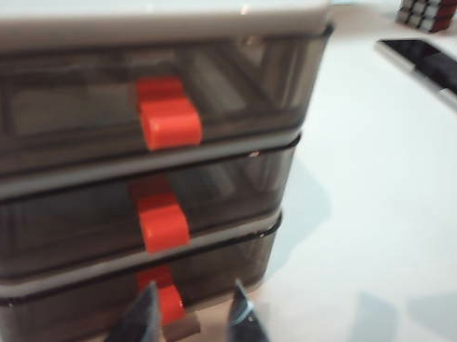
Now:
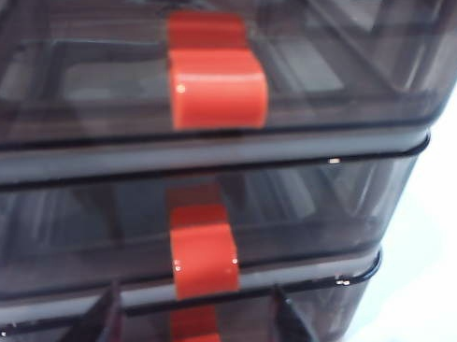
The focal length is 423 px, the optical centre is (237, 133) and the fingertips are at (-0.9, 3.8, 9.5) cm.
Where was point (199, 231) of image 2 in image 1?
[159, 211]
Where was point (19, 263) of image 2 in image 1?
[27, 250]
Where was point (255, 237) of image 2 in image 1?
[197, 212]
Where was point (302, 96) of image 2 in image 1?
[222, 116]
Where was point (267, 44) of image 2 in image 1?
[194, 76]
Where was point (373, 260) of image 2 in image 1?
[277, 218]
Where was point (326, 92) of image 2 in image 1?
[237, 111]
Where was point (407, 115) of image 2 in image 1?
[286, 122]
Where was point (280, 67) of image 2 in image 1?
[205, 93]
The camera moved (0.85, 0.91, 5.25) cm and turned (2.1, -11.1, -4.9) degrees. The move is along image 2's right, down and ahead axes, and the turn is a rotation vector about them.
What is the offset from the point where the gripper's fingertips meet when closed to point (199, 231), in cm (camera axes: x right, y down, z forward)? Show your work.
In image 1: (159, 211)
Lens distortion: small
Without the rotation = (159, 211) rotated by (-2.1, 11.1, 4.9) degrees = (235, 222)
Disparity in x = 235 - 199 = 36 px
Pixels from centre = 235 - 237 = -2 px
Depth = (focal length * move right - pixels from centre * move ahead) / disparity = (423 * 0.85 - (-2) * 5.25) / 36 = (359.55 - (-10.5)) / 36 = 370.05 / 36 = 10.3 cm
Right of the camera = (x - centre x) * depth / focal length = (199 - 237) * 10.3 / 423 = -0.9 cm
Down from the camera = (y - centre y) * depth / focal length = (231 - 133) * 10.3 / 423 = 2.4 cm
Offset = (right, down, depth) - fingertips = (-0.9, 2.4, 10.3) - (-0.9, 3.8, 9.5) = (0.0, -1.4, 0.8) cm
If I closed now, would that point be between the fingertips? maybe
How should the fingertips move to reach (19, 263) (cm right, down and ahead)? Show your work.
In image 1: (27, 250)
Lens distortion: small
Without the rotation = (27, 250) rotated by (-2.1, 11.1, 4.9) degrees = (111, 244)
Disparity in x = 111 - 19 = 92 px
Pixels from centre = 111 - 237 = -126 px
Depth = (focal length * move right - pixels from centre * move ahead) / disparity = (423 * 0.85 - (-126) * 5.25) / 92 = (359.55 - (-661.5)) / 92 = 1021.05 / 92 = 11.1 cm
Right of the camera = (x - centre x) * depth / focal length = (19 - 237) * 11.1 / 423 = -5.7 cm
Down from the camera = (y - centre y) * depth / focal length = (263 - 133) * 11.1 / 423 = 3.4 cm
Offset = (right, down, depth) - fingertips = (-5.7, 3.4, 11.1) - (-0.9, 3.8, 9.5) = (-4.8, -0.4, 1.6) cm
If I closed now, would that point be between the fingertips? no
